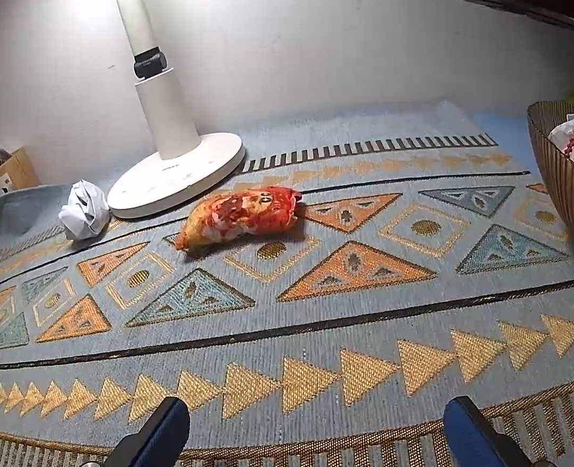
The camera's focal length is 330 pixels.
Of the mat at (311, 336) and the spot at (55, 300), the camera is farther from the spot at (55, 300).
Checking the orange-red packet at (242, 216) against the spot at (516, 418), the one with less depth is the spot at (516, 418).
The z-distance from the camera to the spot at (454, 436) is 8.3cm.
